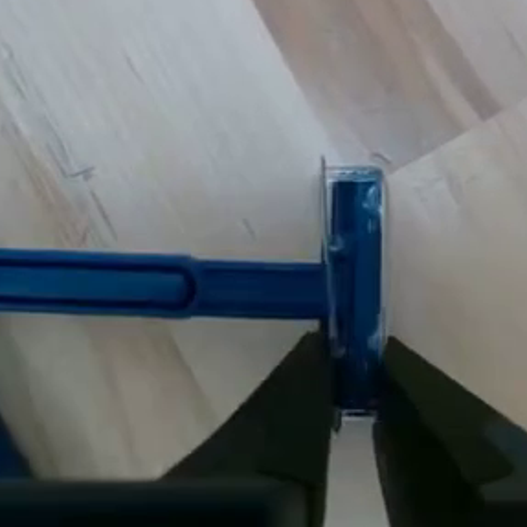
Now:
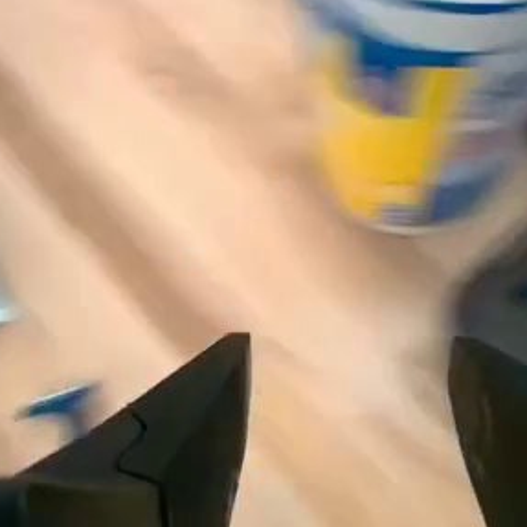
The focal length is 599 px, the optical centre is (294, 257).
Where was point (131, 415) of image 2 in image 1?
on the gripper
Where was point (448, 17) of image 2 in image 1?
out of view
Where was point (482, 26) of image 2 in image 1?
out of view
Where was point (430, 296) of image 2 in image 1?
out of view
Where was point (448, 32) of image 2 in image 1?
out of view
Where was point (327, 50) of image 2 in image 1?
out of view
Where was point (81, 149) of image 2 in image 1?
out of view
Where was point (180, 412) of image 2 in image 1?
on the gripper
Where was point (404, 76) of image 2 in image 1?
out of view
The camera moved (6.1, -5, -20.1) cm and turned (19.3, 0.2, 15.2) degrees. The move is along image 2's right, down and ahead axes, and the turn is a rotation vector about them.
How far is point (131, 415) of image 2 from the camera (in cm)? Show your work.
Match in image 1: it moves with the camera, so can't triangulate
Depth by eye ~ 7.3 cm
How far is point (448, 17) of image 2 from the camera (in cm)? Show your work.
Match in image 1: out of view, so can't triangulate
Depth by eye ~ 16.6 cm
